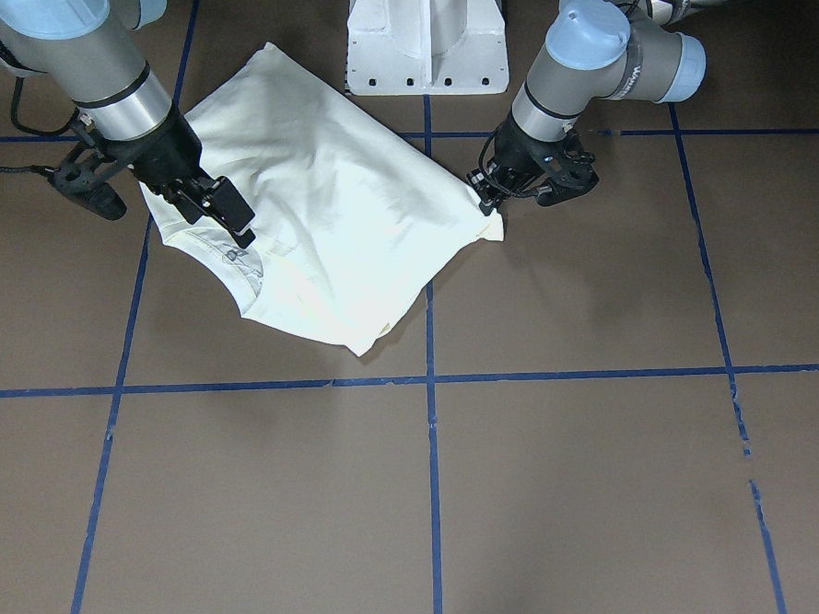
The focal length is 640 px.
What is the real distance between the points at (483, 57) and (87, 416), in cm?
79.0
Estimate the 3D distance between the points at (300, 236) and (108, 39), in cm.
37.7
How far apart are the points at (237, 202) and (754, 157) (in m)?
0.784
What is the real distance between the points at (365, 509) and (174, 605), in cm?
22.9
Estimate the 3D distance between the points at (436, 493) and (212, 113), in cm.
66.2
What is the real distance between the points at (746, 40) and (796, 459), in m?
0.731
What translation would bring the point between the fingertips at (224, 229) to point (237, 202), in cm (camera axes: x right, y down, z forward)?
4.8, -1.9, -8.8
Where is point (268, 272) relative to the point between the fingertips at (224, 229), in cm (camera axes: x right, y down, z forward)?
1.4, 4.6, 12.1
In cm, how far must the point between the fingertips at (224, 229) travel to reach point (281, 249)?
13.0
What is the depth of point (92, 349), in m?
0.833
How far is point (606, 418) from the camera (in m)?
0.819
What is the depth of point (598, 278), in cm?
91.2
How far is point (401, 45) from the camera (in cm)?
104.2
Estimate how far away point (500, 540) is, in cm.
75.3
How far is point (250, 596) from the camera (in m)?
0.718
